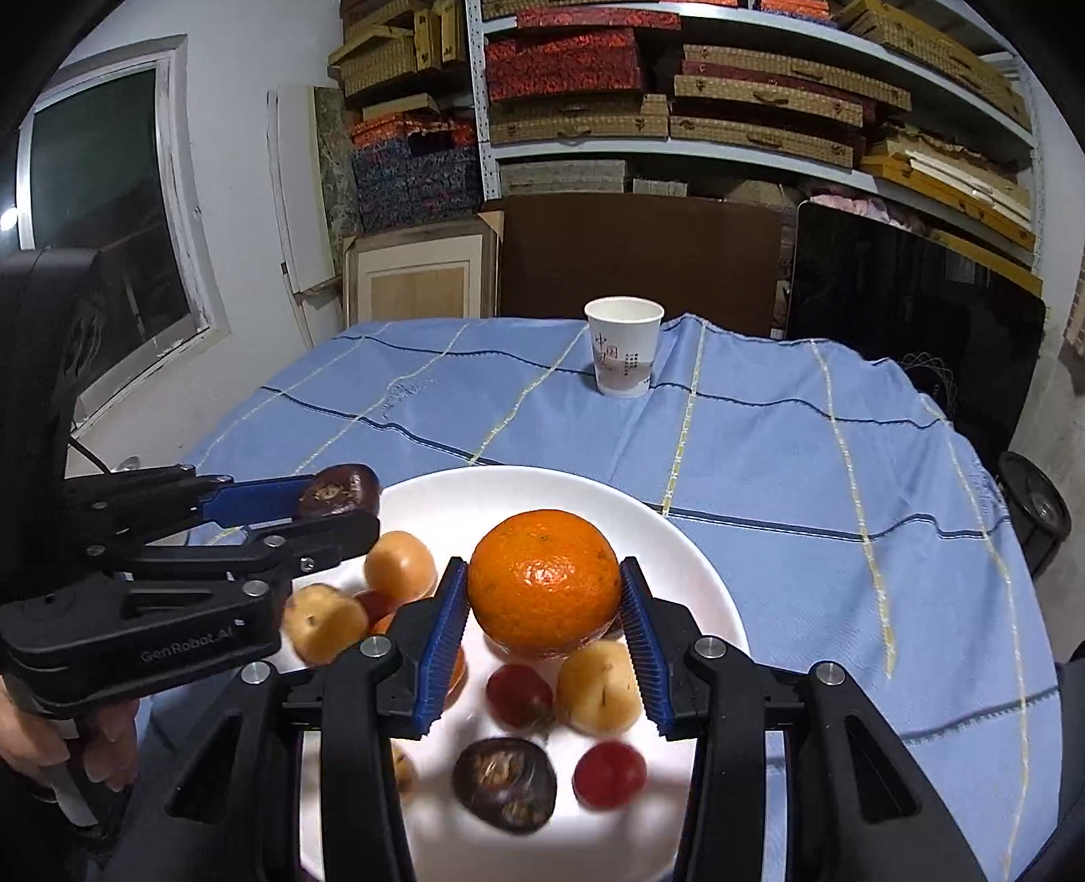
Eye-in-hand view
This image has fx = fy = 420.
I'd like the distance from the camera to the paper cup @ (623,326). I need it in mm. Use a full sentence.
The distance between the lens and the paper cup @ (623,326) is 343 millimeters.
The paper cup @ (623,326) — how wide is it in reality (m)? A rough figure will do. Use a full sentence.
Side to side, the width of the paper cup @ (623,326) is about 0.06 meters.
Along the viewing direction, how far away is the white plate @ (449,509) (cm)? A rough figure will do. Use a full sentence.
The camera is separated from the white plate @ (449,509) by 26 centimeters.
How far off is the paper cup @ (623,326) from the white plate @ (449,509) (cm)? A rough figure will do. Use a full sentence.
The paper cup @ (623,326) lies at a distance from the white plate @ (449,509) of about 21 centimeters.
